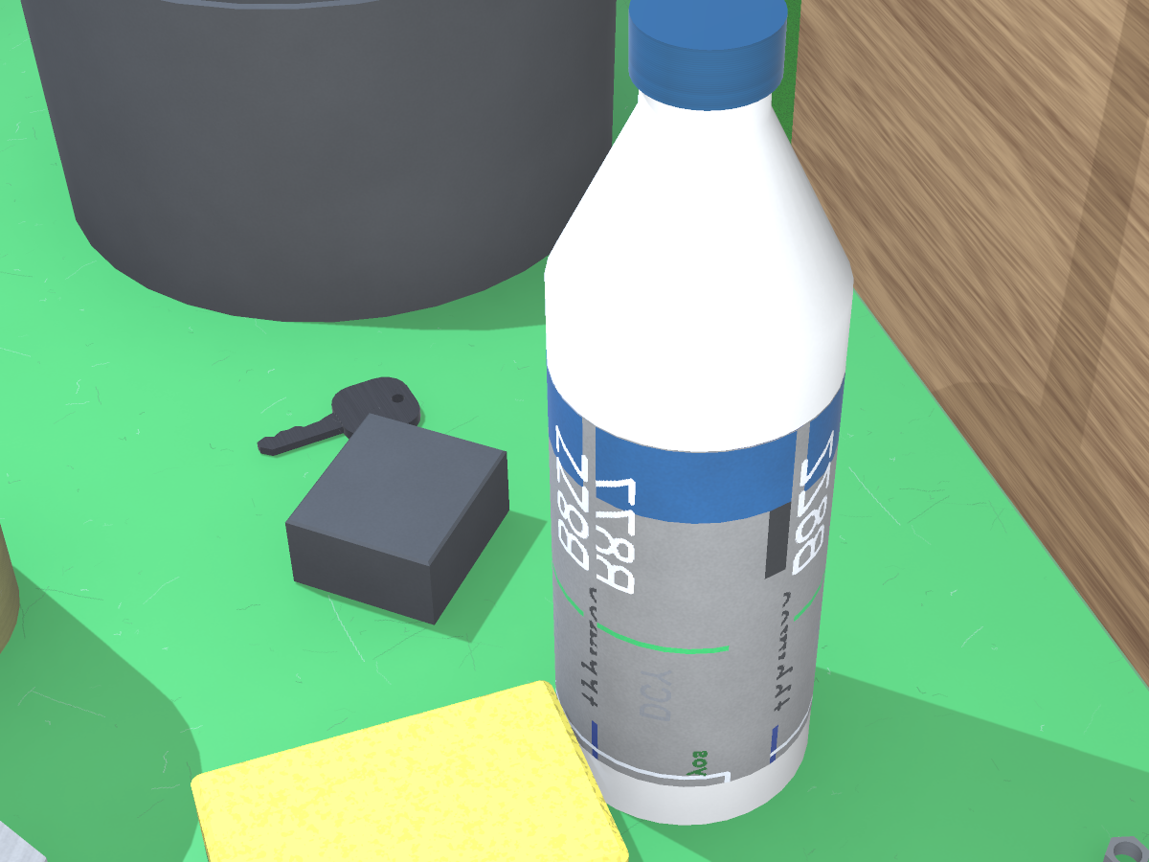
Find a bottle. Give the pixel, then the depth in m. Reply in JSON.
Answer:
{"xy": [694, 426], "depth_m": 0.399}

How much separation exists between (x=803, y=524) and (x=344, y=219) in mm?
233

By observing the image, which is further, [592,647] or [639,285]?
[592,647]

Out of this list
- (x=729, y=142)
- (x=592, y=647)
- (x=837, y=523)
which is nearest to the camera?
(x=729, y=142)

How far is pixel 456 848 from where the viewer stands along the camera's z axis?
44.4 centimetres

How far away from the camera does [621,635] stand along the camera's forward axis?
44.6cm

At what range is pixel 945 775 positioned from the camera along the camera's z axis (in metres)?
0.50

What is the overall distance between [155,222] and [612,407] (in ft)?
0.89

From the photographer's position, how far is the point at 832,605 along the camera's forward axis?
0.54 meters

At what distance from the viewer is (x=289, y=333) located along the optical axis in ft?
2.08

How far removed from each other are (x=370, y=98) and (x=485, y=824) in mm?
234

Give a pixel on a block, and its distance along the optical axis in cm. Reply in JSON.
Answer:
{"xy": [399, 517], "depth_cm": 53.3}

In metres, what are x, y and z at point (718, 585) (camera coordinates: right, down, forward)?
(0.031, 0.034, 0.430)

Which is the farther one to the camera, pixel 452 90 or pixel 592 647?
pixel 452 90

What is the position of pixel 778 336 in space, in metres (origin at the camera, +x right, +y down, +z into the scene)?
(0.041, -0.019, 0.391)

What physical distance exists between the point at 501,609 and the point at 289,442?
93mm

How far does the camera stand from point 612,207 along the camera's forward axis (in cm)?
39.1

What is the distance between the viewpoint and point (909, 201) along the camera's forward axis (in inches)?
43.35

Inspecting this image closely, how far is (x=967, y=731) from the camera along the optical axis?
0.51 metres
